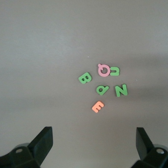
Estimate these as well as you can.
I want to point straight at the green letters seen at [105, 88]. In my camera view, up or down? Up
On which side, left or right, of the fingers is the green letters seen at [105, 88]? Right
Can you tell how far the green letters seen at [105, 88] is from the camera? 15.4 in
